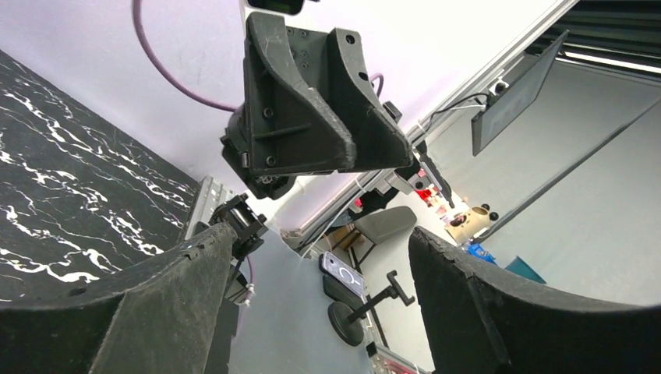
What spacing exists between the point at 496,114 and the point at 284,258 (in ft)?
1.935

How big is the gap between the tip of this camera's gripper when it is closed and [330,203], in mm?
753

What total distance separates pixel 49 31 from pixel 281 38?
2.203 feet

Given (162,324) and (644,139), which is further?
(644,139)

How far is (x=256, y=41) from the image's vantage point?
19.5 cm

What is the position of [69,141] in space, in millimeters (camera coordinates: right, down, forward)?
(-430, -82, 562)

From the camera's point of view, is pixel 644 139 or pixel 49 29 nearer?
pixel 49 29

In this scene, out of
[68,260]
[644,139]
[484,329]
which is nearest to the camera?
[484,329]

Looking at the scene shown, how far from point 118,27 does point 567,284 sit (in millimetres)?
2762

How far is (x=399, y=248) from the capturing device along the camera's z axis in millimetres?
3173

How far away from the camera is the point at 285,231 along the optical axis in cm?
93.6

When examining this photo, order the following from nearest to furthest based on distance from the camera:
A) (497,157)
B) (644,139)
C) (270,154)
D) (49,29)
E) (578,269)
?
(270,154) → (49,29) → (578,269) → (644,139) → (497,157)

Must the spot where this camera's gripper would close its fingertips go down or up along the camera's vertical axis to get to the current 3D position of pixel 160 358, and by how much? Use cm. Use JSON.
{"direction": "down", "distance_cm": 2.5}

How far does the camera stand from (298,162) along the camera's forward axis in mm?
190

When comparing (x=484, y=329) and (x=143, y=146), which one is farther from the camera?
(x=143, y=146)

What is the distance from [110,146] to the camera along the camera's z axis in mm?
633

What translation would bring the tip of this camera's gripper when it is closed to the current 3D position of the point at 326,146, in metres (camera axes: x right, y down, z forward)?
(0.004, -0.039, 0.017)

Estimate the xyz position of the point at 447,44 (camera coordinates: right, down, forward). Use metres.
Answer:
(0.274, -0.327, 0.749)

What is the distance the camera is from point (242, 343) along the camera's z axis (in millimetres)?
532

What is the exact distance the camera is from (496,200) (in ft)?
9.642

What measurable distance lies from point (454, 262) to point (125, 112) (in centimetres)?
78.7

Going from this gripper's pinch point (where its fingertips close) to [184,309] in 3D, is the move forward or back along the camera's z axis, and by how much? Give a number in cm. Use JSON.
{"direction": "back", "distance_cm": 5.1}

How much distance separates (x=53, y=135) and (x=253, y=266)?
0.419 m

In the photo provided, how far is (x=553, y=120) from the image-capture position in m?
3.004

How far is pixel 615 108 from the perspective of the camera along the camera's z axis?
2704 millimetres

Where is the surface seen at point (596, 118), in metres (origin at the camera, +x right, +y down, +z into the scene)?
(2.259, -0.593, 2.760)

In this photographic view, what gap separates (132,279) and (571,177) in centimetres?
323.4
